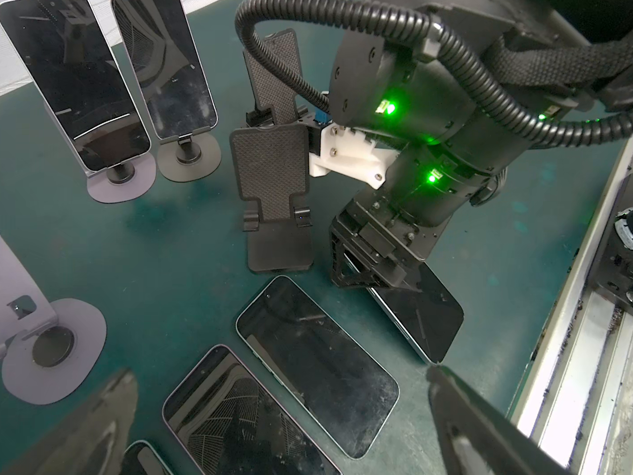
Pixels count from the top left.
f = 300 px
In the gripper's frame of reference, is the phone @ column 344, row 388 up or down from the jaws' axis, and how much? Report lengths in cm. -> 15.6 down
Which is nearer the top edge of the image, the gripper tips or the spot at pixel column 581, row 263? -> the spot at pixel column 581, row 263
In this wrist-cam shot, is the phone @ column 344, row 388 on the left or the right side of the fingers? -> right
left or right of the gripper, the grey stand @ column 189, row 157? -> left
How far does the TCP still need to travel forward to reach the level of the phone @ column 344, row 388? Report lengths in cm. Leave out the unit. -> 10.8
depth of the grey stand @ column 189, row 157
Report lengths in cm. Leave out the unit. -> 39.2
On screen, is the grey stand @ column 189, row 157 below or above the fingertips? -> above
